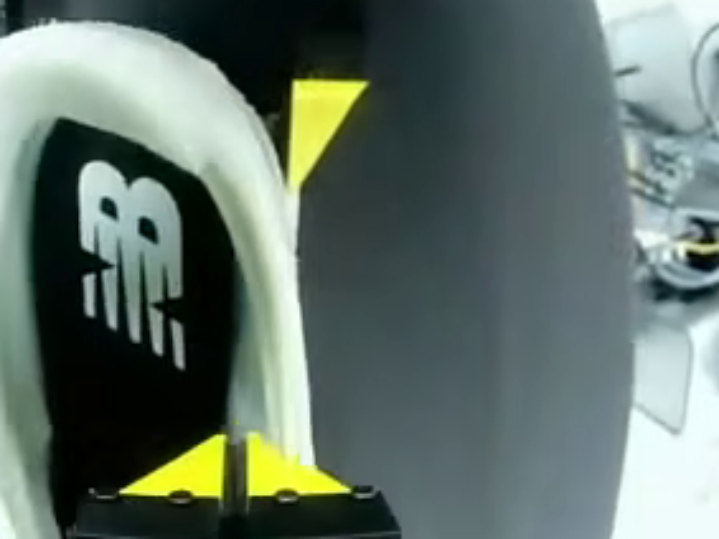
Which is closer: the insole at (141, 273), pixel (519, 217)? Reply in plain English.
The insole at (141, 273), it seems.
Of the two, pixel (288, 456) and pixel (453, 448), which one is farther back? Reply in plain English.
pixel (453, 448)
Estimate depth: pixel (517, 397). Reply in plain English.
Approximately 0.226 meters.
